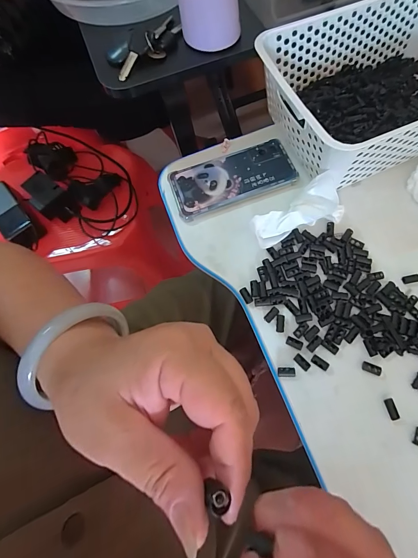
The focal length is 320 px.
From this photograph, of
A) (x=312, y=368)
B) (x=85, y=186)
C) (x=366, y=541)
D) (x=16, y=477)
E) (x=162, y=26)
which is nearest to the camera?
(x=366, y=541)

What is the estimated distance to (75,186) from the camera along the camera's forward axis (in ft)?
2.16

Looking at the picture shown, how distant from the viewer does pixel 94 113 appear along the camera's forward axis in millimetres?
729

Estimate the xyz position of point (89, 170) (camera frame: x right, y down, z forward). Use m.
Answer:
(-0.241, -0.234, 0.670)

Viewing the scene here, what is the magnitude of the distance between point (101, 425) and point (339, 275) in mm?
292

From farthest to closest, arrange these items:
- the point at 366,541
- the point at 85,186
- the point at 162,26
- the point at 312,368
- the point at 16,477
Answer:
1. the point at 85,186
2. the point at 162,26
3. the point at 312,368
4. the point at 16,477
5. the point at 366,541

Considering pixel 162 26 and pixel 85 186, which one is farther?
pixel 85 186

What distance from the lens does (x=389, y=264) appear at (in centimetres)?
35.9

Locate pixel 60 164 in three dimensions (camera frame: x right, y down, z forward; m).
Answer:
(-0.298, -0.242, 0.667)

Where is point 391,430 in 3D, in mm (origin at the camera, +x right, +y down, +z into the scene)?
(180, 142, 316)

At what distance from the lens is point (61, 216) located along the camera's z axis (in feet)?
2.15

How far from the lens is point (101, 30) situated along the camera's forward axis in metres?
0.41

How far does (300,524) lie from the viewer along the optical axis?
12.4 centimetres

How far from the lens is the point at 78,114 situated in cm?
72.9

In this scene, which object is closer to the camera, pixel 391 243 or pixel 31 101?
pixel 391 243

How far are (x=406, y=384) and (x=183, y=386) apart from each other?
0.28 meters

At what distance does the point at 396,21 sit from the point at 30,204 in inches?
27.83

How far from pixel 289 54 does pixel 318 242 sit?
265 millimetres

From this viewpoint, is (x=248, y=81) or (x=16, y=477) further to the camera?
(x=248, y=81)

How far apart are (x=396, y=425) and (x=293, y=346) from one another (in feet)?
0.39

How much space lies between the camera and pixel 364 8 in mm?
356

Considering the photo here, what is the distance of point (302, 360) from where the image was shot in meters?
0.34
